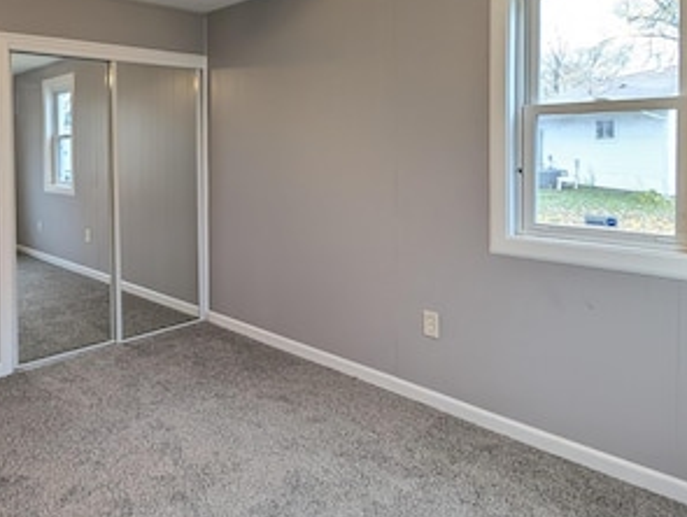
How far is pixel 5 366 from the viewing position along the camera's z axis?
327cm

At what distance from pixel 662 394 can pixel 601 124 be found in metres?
1.07

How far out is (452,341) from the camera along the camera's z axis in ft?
10.5

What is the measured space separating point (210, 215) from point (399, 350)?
67.6 inches

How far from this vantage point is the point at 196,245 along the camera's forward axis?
4331 mm

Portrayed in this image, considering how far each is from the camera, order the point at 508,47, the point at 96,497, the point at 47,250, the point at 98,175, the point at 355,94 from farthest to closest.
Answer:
1. the point at 47,250
2. the point at 98,175
3. the point at 355,94
4. the point at 508,47
5. the point at 96,497

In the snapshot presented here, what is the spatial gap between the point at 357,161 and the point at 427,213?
1.67 ft

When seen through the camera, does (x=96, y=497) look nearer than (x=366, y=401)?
Yes

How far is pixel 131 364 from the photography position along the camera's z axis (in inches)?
141

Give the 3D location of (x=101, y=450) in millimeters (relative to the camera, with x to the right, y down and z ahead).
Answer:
(-1092, 834, 2633)

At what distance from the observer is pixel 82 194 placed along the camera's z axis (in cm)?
469

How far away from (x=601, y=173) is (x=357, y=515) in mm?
1700

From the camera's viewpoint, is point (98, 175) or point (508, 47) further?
point (98, 175)

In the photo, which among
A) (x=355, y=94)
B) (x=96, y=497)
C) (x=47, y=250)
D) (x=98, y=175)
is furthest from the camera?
(x=47, y=250)

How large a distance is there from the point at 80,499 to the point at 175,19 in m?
3.04

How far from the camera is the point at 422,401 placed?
335 centimetres

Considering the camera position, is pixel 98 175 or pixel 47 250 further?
pixel 47 250

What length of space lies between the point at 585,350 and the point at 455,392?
684mm

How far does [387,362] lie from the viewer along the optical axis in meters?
3.48

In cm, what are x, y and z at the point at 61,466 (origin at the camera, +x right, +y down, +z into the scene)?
(-120, 86, 248)

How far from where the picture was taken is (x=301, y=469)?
8.70 feet

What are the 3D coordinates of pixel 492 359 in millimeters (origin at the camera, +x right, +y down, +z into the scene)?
(656, 433, 3085)

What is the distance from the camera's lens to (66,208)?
16.1 ft
